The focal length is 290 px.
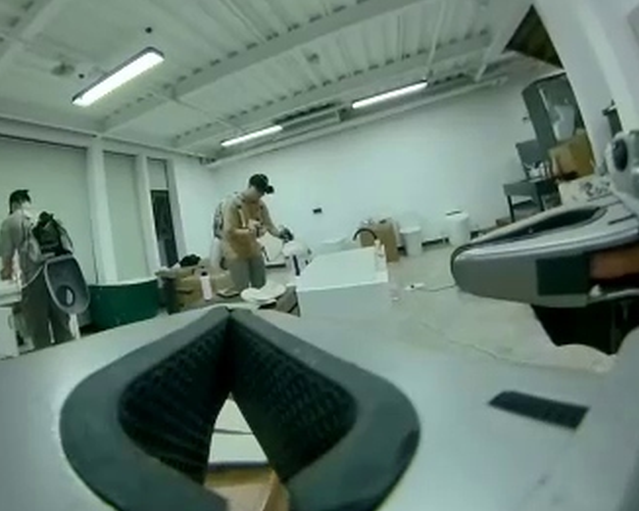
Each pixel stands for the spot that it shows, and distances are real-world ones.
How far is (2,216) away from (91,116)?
1.746 meters

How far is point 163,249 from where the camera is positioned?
438.1cm

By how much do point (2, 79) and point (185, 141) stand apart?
9.843ft

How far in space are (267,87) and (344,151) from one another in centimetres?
201.4

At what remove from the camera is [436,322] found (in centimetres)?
258.6

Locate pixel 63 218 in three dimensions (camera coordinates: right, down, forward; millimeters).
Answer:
(-3065, -279, 2745)

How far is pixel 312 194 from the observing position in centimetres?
541.7

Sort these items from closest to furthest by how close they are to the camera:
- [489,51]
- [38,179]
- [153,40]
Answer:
1. [153,40]
2. [38,179]
3. [489,51]

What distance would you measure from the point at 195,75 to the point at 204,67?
0.164 metres

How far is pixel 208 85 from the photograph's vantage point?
2.628m

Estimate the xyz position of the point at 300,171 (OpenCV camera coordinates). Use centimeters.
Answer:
(-29.8, -151.6, 531.8)

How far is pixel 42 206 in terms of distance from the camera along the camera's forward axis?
2.441 metres

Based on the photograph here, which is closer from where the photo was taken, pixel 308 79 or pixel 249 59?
pixel 249 59

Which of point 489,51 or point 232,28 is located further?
point 489,51

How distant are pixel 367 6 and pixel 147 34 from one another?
79.36 inches

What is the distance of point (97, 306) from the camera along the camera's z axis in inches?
111.61

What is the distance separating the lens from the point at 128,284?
3.007 metres

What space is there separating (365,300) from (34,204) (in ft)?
11.658

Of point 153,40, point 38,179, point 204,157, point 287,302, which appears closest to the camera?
point 287,302

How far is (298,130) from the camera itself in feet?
15.660

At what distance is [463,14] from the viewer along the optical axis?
2.743 meters

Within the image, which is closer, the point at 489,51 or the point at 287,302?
the point at 287,302

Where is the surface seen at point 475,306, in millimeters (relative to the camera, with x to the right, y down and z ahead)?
(1348, 476, 2680)
